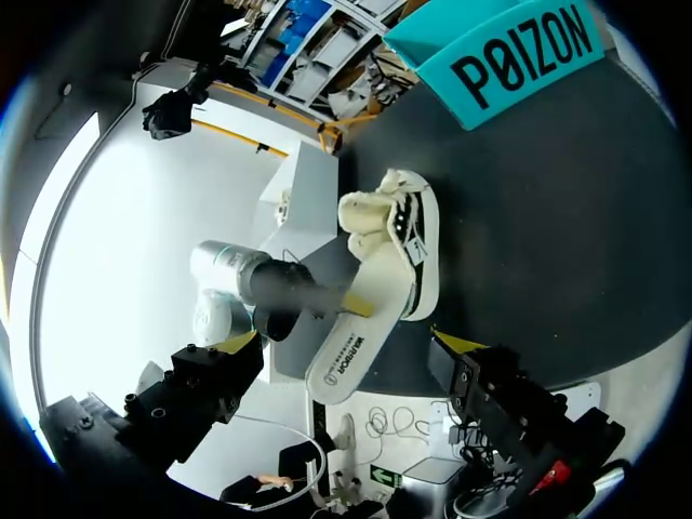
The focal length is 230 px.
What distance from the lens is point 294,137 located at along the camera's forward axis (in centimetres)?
213.7

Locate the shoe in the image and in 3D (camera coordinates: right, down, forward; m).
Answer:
[402, 231], at (0.072, -0.033, 0.296)

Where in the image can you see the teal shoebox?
(519, 49)

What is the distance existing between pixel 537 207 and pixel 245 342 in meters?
0.332

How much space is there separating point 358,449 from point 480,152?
1773 mm

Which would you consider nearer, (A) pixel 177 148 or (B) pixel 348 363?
(B) pixel 348 363

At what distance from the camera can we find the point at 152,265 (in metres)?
1.162

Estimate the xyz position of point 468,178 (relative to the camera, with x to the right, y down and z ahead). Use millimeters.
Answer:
(190, -123, 310)

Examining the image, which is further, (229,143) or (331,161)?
(229,143)

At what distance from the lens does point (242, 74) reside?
1400mm

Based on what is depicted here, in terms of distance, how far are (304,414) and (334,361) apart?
1.761 metres

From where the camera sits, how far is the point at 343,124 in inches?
88.32

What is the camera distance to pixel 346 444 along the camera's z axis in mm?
1247

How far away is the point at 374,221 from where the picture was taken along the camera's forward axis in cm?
33.6

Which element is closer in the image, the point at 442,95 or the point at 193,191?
the point at 442,95

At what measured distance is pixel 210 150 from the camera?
1618 mm

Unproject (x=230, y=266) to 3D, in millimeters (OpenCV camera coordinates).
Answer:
(-196, 16, 347)

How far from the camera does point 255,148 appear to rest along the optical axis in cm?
191.2

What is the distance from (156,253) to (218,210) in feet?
2.027
